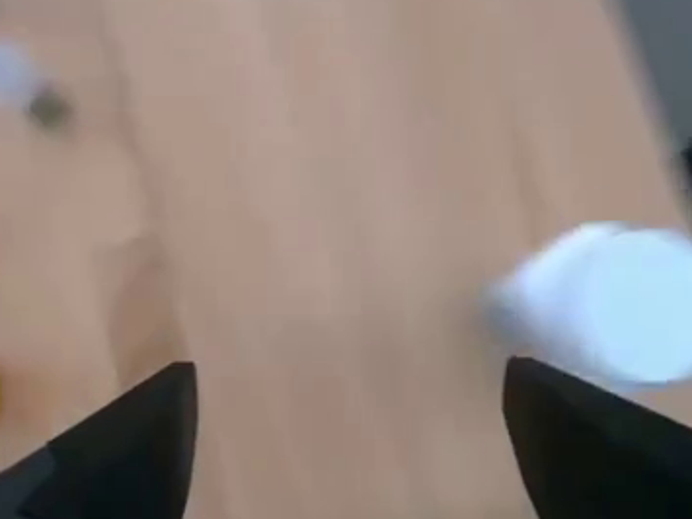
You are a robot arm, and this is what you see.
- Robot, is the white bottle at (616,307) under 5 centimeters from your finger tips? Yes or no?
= No.
